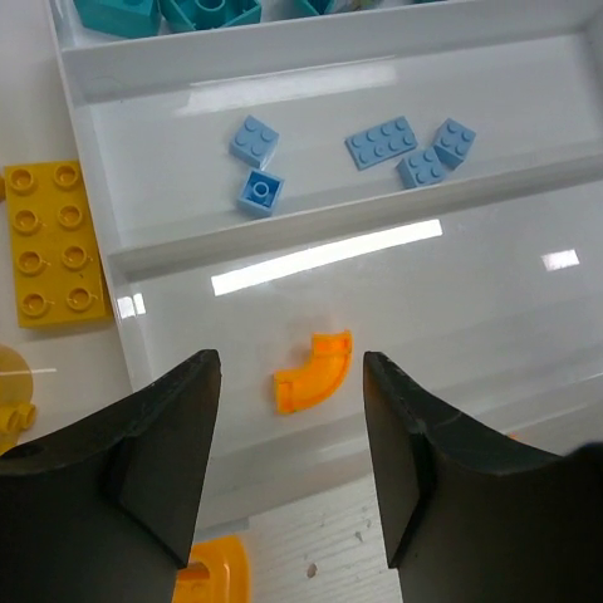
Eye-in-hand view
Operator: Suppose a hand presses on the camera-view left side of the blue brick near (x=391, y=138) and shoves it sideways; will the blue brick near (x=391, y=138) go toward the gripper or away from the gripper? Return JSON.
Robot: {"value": "away from the gripper"}
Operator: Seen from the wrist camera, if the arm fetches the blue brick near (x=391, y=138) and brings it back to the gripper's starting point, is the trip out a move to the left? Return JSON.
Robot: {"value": "no"}
